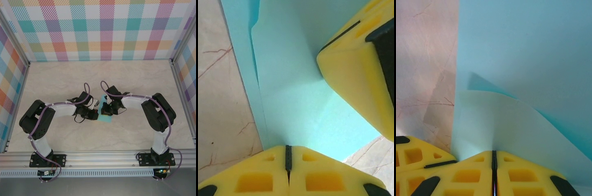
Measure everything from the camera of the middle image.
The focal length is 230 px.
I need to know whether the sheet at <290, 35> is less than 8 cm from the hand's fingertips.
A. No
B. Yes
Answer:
B. Yes
